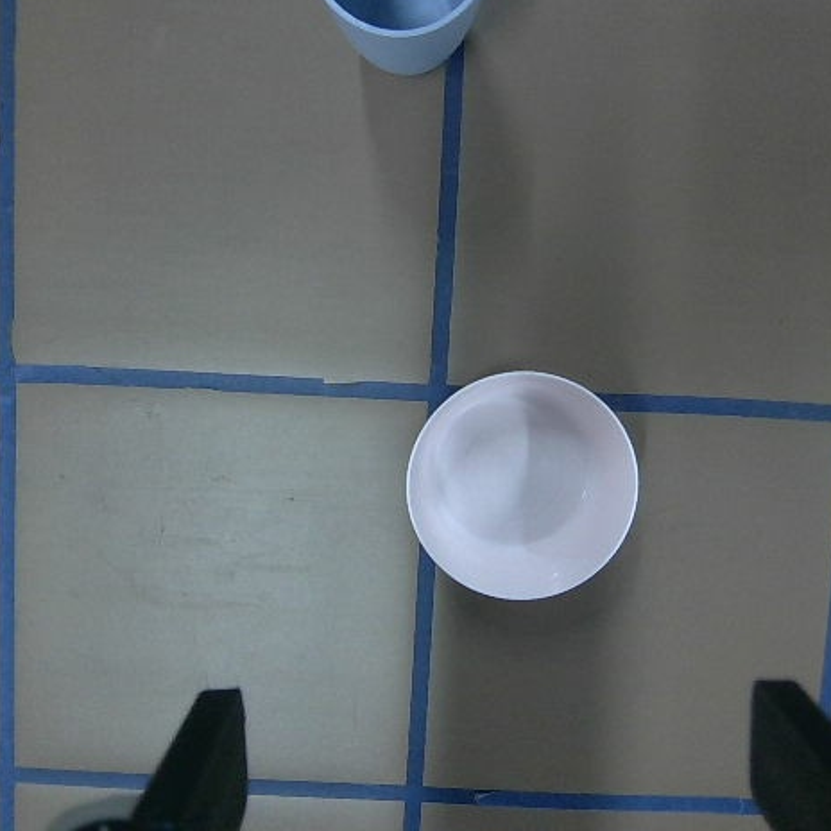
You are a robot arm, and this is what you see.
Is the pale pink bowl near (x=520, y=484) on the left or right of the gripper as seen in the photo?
right
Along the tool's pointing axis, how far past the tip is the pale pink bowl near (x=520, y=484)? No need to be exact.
31 centimetres
